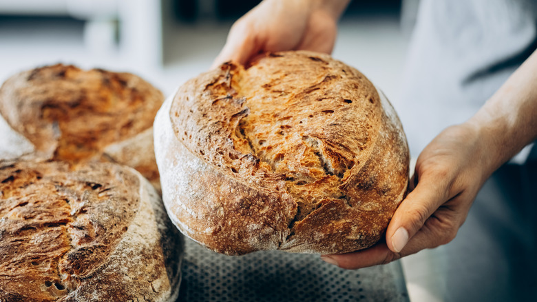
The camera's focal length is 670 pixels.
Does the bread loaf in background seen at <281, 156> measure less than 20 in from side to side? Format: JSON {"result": true}
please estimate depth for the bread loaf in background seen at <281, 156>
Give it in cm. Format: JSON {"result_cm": 64.1}
